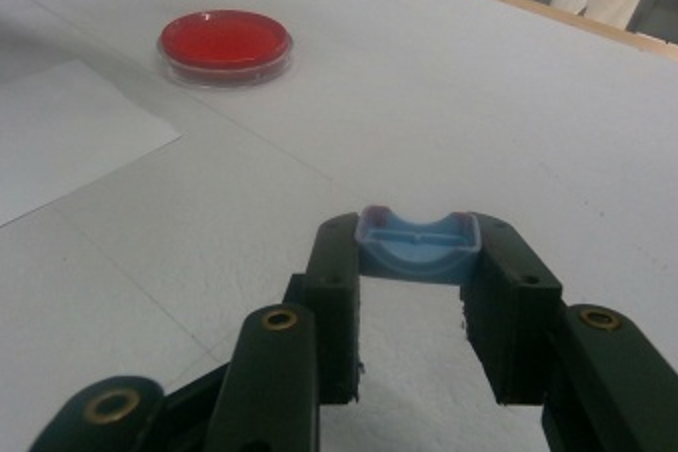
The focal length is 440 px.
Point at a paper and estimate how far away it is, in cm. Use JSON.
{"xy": [49, 131], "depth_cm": 21.1}
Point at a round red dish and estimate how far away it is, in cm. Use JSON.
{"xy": [223, 47], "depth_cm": 25.8}
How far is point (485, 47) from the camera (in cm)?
32.3
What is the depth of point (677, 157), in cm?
24.7
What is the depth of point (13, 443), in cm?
11.8
